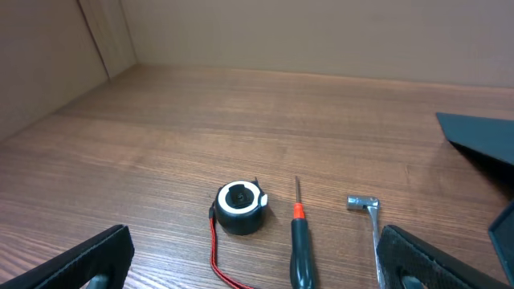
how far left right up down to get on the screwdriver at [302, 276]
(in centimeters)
3.8 cm right / 12.4 cm down

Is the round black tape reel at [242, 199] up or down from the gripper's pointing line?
down

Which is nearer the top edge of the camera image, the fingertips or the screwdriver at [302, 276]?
the fingertips

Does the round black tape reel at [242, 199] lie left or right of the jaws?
left

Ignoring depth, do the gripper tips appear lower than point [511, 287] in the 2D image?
no

